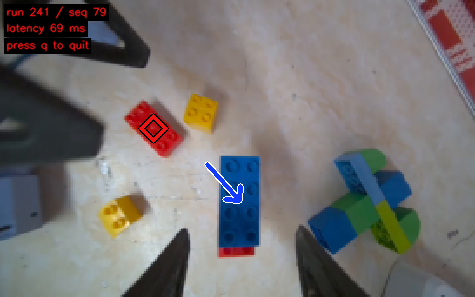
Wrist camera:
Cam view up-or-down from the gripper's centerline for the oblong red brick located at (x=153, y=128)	up
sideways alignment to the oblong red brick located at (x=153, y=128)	left: 105 mm
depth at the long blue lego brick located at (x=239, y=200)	126 mm
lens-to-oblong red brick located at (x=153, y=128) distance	201 mm
